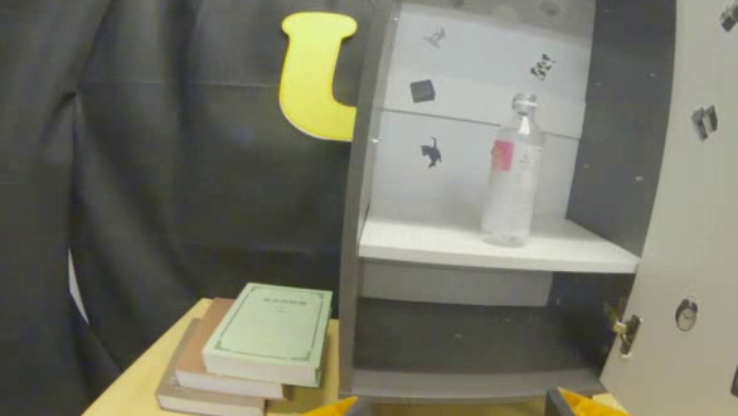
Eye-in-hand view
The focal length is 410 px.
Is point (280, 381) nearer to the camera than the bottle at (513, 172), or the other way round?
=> bottle at (513, 172)
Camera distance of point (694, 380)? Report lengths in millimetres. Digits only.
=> 271
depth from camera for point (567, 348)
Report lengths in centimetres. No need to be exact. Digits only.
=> 56
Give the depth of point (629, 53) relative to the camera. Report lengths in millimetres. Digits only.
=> 473
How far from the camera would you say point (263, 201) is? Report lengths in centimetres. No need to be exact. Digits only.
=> 86
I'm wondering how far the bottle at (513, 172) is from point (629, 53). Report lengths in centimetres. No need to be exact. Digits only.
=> 31
